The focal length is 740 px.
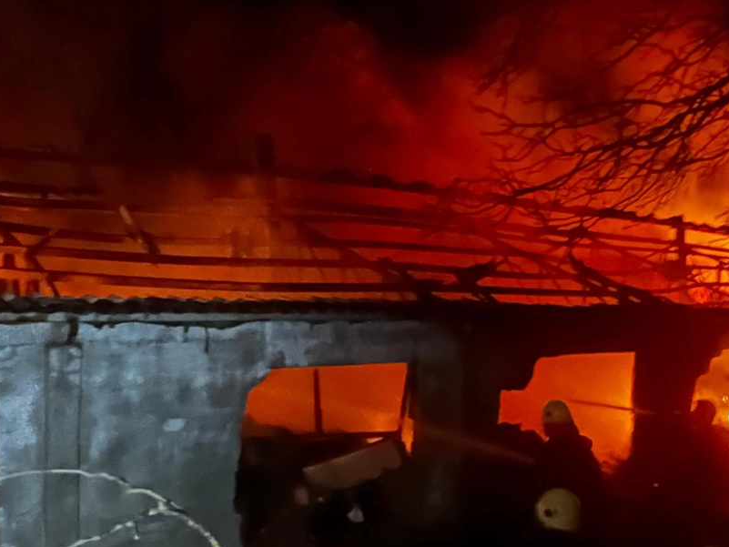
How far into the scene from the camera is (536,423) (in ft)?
50.8

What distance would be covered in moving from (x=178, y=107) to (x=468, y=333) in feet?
36.6

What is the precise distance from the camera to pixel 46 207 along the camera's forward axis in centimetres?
1026

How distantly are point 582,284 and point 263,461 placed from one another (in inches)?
226

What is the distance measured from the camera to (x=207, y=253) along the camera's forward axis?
14.8 metres

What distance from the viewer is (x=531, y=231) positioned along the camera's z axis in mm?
12701

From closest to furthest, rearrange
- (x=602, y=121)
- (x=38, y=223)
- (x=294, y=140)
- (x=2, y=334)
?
(x=2, y=334) → (x=602, y=121) → (x=38, y=223) → (x=294, y=140)

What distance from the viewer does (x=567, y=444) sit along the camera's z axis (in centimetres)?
1041

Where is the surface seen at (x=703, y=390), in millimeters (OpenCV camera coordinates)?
(7818, 2751, 17421)

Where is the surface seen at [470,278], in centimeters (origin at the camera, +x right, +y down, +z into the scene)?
(156, 9, 1117)

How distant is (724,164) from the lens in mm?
15291

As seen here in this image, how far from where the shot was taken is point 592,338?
11.8 meters

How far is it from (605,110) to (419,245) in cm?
351

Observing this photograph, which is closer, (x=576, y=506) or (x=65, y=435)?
(x=65, y=435)

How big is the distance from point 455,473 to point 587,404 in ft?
19.6

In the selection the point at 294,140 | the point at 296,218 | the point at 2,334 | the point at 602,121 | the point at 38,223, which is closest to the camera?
the point at 2,334

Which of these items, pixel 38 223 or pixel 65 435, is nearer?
pixel 65 435

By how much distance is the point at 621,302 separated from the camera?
40.2ft

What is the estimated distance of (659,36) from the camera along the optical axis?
14.6 metres

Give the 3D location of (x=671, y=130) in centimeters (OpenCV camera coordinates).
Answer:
(312, -144, 789)

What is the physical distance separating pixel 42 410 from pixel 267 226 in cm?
611

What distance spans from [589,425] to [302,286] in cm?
869

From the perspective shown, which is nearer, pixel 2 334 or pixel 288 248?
pixel 2 334
